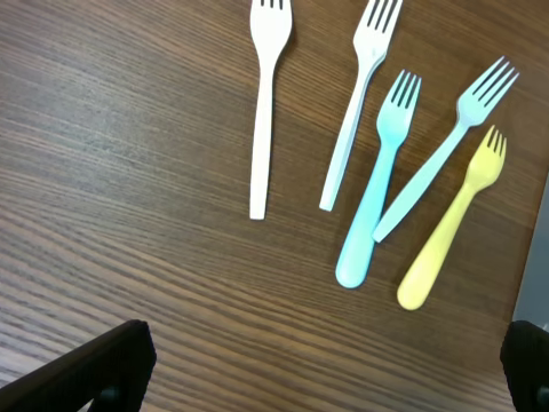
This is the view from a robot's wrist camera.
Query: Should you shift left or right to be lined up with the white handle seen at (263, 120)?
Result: The answer is left.
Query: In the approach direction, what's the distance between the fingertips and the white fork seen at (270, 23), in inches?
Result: Something like 8.0 inches.
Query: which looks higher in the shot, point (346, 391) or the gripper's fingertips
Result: The gripper's fingertips are higher in the shot.
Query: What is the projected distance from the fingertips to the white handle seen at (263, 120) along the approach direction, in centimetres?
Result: Close to 17.7 centimetres.
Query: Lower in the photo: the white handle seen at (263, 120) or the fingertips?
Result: In the photo, the fingertips appear lower than the white handle seen at (263, 120).
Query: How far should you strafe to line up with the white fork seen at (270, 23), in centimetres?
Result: 4.0 centimetres left, approximately.
